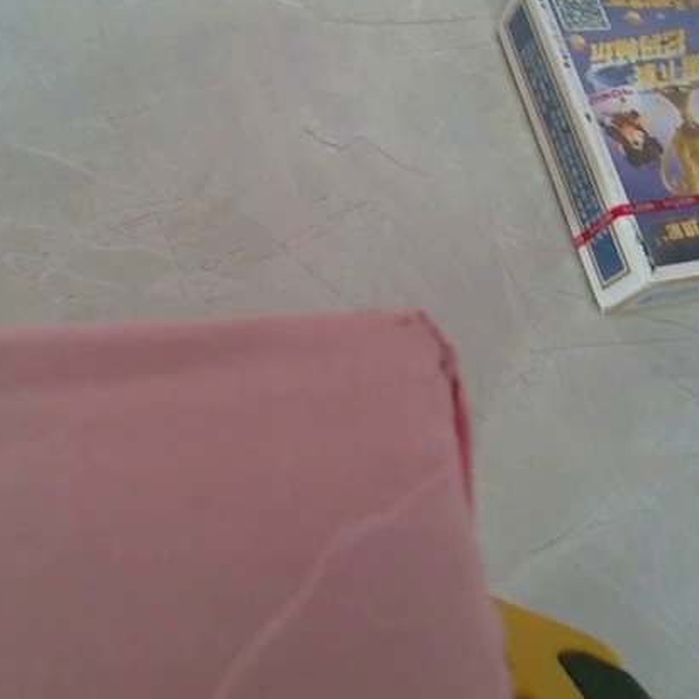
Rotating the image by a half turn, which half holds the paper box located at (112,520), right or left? right
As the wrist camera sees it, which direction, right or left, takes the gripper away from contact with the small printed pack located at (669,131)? left
